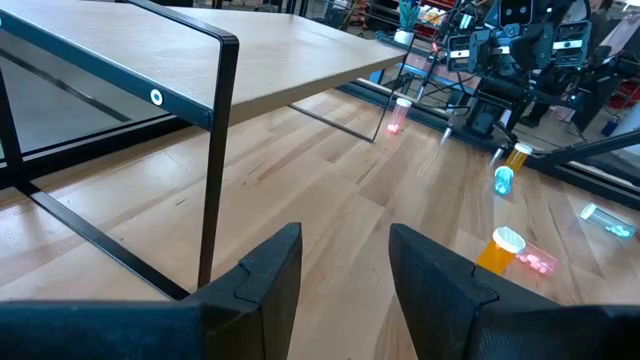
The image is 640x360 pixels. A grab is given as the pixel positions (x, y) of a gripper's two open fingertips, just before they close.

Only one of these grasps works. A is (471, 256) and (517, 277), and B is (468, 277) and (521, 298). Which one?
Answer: A

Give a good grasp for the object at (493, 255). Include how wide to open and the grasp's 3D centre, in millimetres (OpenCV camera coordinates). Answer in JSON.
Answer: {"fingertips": [[470, 244], [518, 278]], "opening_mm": 48, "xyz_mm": [160, 73, 301]}

